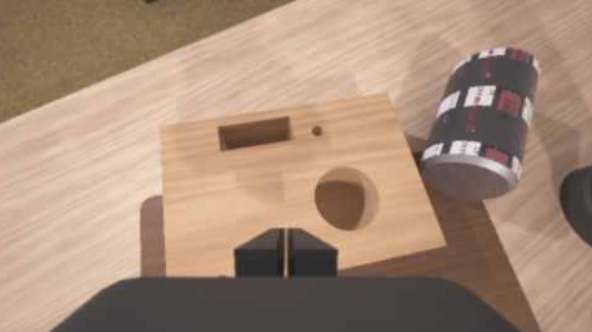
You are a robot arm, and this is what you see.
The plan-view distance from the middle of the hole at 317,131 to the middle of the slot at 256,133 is 4.8 cm.
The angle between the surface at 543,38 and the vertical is 90°.
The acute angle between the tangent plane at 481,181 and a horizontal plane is 90°.
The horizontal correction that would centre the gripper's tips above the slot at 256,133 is 8.6 cm.
